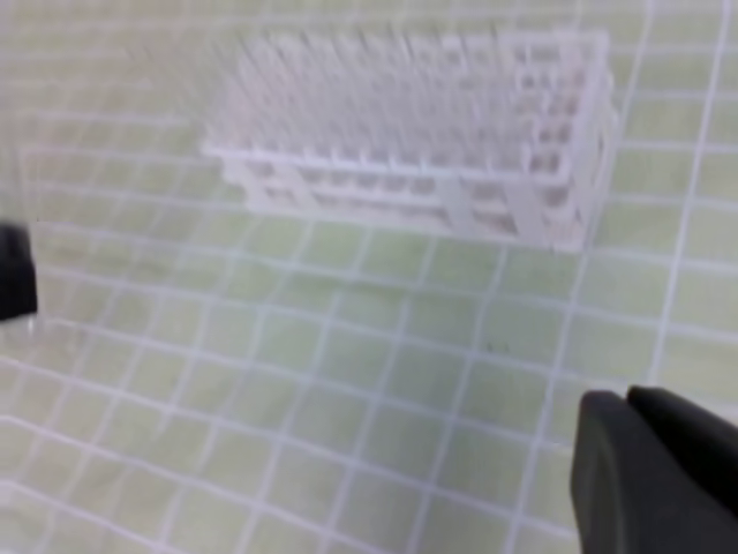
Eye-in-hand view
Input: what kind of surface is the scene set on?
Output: it's a pale green surface with a grid of white lines, like a checked cloth or tiles.
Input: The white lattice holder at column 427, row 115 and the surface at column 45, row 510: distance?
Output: 33.7 cm
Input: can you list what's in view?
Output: a white holey rack, a green and white gridded surface, dark gripper parts
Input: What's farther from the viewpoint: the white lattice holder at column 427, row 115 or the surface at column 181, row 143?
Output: The surface at column 181, row 143
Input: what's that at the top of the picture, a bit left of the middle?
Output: it's a white plastic rack or basket with lots of rectangular holes in it.
